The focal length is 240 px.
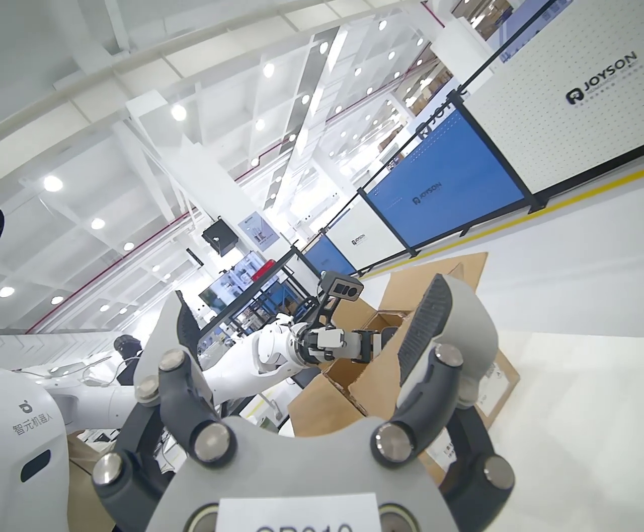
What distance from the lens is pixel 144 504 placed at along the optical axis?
0.058 meters

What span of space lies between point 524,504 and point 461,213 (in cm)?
261.7

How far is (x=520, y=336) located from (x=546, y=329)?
91.1cm

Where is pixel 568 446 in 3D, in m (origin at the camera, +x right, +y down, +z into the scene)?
(0.335, 0.233, 0.287)

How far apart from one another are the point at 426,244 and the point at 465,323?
3.190 metres

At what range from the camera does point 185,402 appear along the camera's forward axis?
0.072 metres

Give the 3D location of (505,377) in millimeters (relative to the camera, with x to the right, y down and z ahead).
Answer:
(336, 190, 413)

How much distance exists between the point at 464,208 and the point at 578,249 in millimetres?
1201

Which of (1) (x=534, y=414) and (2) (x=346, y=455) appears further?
(1) (x=534, y=414)

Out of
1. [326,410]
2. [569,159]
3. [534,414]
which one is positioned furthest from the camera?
[569,159]

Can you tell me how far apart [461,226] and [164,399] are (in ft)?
9.706

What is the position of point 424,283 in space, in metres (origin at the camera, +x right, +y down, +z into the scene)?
(0.244, 0.037, 0.535)

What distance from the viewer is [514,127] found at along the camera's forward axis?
170.4cm

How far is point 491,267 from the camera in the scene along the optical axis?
1783 mm

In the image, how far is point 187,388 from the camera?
0.249 feet

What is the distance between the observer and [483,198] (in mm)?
2190

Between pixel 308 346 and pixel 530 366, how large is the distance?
1.308ft

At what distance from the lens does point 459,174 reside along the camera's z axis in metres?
2.196

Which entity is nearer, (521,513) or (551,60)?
(521,513)

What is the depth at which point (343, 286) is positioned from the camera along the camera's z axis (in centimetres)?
40.3

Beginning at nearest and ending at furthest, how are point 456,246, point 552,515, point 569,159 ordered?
point 552,515 < point 569,159 < point 456,246

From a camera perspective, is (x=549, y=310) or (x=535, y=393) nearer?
(x=535, y=393)

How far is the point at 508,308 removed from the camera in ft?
4.433
